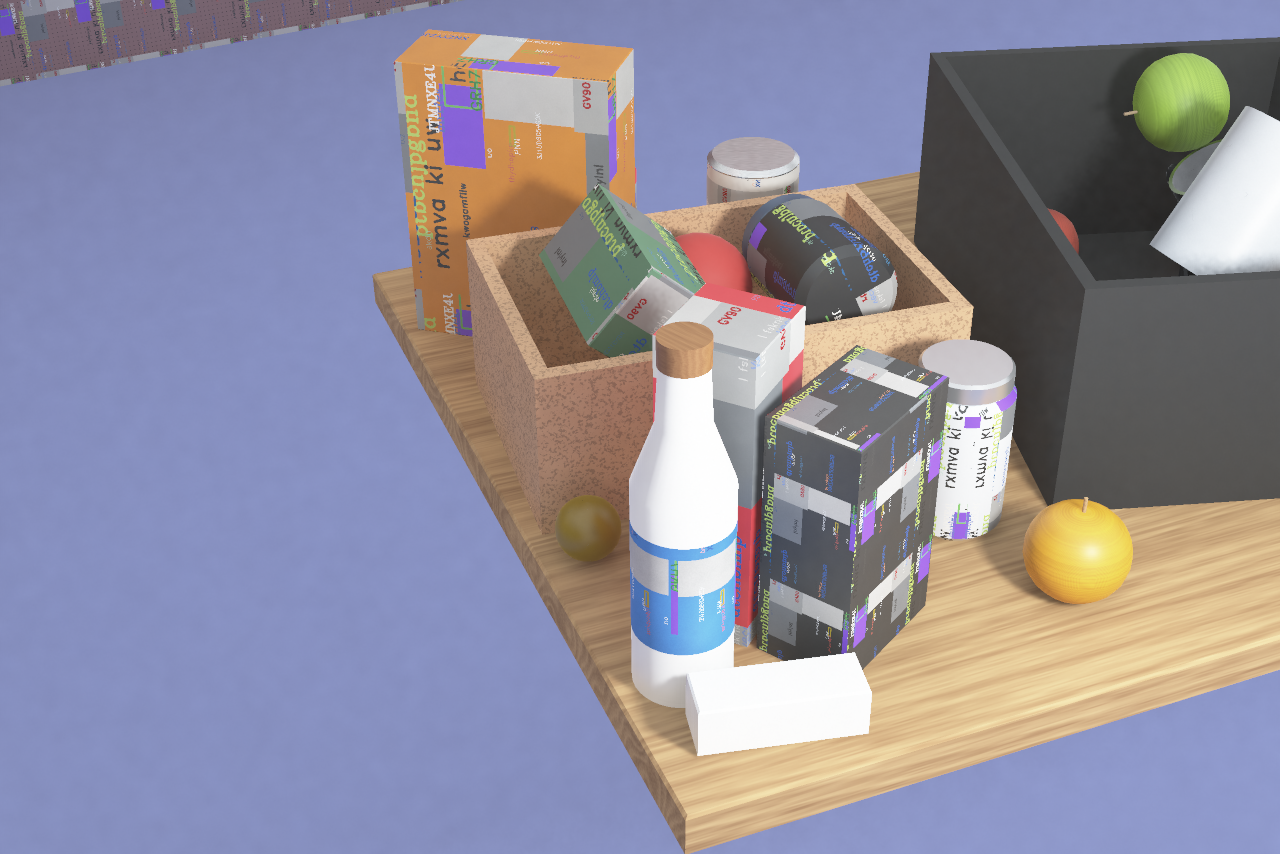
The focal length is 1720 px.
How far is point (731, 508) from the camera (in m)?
0.932
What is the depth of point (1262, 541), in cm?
112.0
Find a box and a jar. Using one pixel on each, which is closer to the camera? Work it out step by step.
Box: pixel (503, 148), depth ≈ 125.2 cm
Jar: pixel (973, 435), depth ≈ 107.1 cm
Comparison: 107.1 < 125.2
Closer: jar
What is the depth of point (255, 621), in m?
2.414
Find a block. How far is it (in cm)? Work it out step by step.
Pixel: (777, 703)
Edge pixels: (686, 715), (871, 692)
Span in pixels = sqrt((871 - 686)^2 + (715 - 692)^2) = 186 px
Actual span ≈ 10.4 cm
Distance from the camera = focal length * actual span / span in pixels = 1720 * 10.4 / 186 = 96.2 cm
